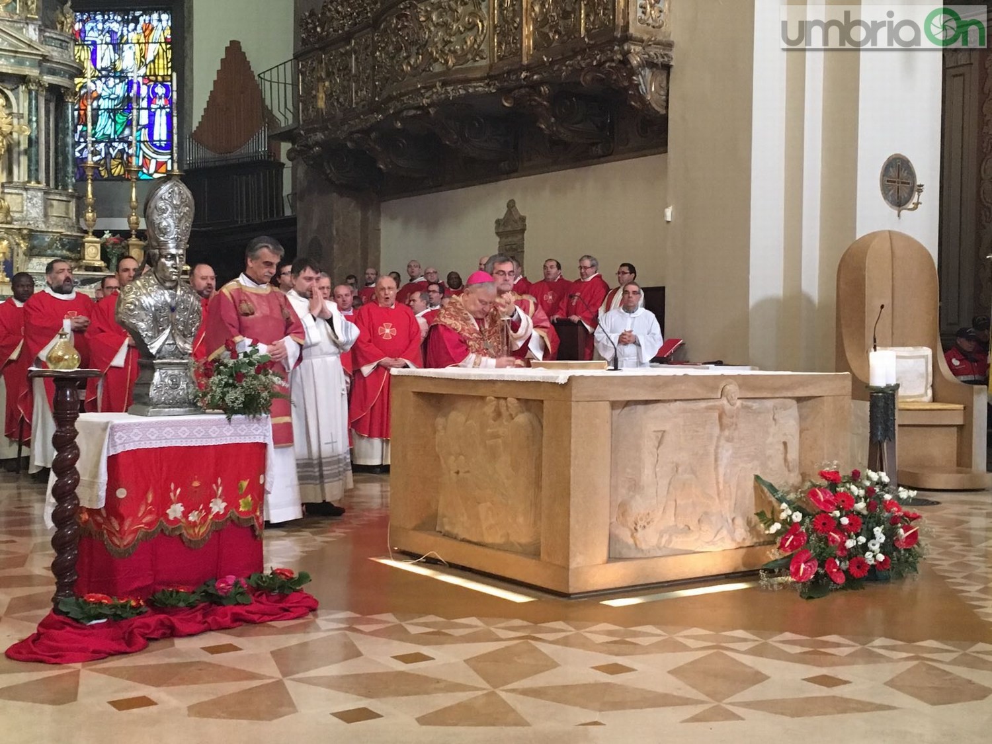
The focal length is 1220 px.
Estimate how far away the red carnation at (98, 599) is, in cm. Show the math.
Endpoints: (83, 597), (113, 600)
Real size ~ 12.0 cm
Apparent size = sqrt((113 - 83)**2 + (600 - 597)**2) = 30 px
Distance from the camera = focal length * real size / apparent size = 1220 * 12.0 / 30 = 488.0 cm
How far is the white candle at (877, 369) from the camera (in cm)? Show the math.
Endpoints: (878, 350), (875, 387)
Real size ~ 21.3 cm
Apparent size = sqrt((878 - 875)**2 + (387 - 350)**2) = 37 px
Distance from the camera = focal length * real size / apparent size = 1220 * 21.3 / 37 = 702.3 cm
